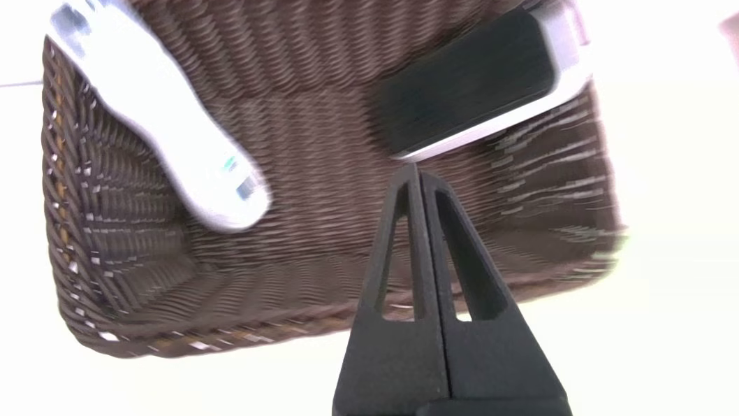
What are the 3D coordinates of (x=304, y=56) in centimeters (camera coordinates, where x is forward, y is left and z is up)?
(30.9, 4.5, 10.4)

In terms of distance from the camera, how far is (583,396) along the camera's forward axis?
1.058ft

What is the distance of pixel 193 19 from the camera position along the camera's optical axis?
0.867 feet

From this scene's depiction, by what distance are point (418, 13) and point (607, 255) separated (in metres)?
0.19

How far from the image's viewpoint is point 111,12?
0.22 metres

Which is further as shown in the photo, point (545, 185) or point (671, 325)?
point (671, 325)

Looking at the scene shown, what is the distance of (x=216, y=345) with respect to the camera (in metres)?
0.22

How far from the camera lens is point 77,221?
0.22 m

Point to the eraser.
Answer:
(471, 82)

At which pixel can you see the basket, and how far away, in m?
(325, 278), 0.273 m

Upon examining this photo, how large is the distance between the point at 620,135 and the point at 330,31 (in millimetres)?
259

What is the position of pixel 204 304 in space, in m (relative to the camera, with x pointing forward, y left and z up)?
(0.245, 0.089, -0.052)

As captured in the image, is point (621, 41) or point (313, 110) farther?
point (621, 41)

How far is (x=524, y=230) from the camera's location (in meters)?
0.31

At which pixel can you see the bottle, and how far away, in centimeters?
(156,124), 24.5 centimeters

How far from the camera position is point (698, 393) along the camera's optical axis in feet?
1.08

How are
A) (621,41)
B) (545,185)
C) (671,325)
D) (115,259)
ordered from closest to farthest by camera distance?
1. (115,259)
2. (545,185)
3. (671,325)
4. (621,41)

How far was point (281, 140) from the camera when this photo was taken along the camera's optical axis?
0.34 metres

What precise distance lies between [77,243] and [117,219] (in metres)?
0.04

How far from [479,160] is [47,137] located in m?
0.27
